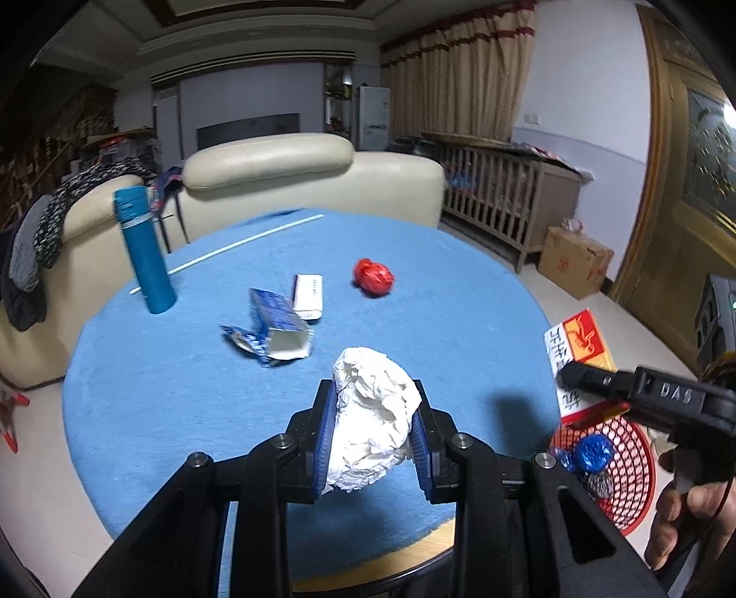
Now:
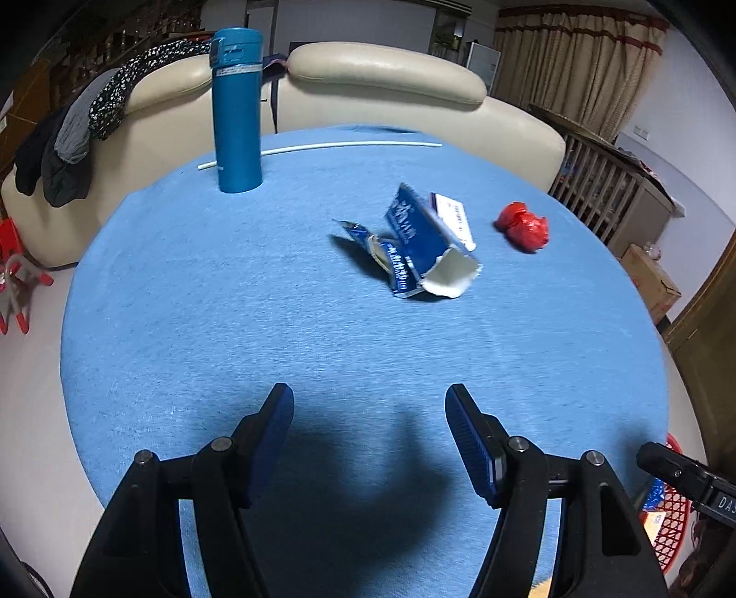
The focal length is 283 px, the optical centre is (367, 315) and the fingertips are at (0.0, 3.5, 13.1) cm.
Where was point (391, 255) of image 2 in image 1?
[252, 342]
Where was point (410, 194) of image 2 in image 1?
[254, 296]
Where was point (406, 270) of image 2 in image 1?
[263, 349]
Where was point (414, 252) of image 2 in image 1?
[264, 336]
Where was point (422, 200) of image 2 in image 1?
[262, 298]
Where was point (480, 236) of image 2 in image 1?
[338, 297]
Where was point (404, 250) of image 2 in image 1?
[260, 336]
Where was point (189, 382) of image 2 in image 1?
[152, 445]
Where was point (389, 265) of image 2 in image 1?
[252, 349]
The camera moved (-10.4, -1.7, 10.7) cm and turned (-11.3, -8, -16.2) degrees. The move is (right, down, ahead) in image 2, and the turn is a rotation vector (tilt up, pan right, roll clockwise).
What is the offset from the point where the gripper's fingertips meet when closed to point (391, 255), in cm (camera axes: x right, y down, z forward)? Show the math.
Same point in image 1: (252, 342)
Lens distortion: too large to triangulate
Depth by eye: about 21.2 cm
Right of the camera = (x - centre x) * depth / focal length = (391 - 367) * 21.2 / 283 = 1.8 cm
Down from the camera = (y - centre y) * depth / focal length = (255 - 315) * 21.2 / 283 = -4.5 cm
Offset = (right, down, depth) - fingertips = (1.8, -4.5, 21.2) - (0.0, 3.5, 13.1) = (1.8, -8.0, 8.1) cm
Would closing now pinch that exact spot? no
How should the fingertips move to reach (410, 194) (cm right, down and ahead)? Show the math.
Same point in image 1: (254, 296)
Lens distortion: too large to triangulate
Depth by eye: about 21.3 cm
Right of the camera: about 3.5 cm
Down from the camera: about -9.8 cm
Offset = (right, down, depth) - fingertips = (3.5, -9.8, 21.3) - (0.0, 3.5, 13.1) = (3.5, -13.3, 8.2) cm
Would closing now pinch that exact spot? no
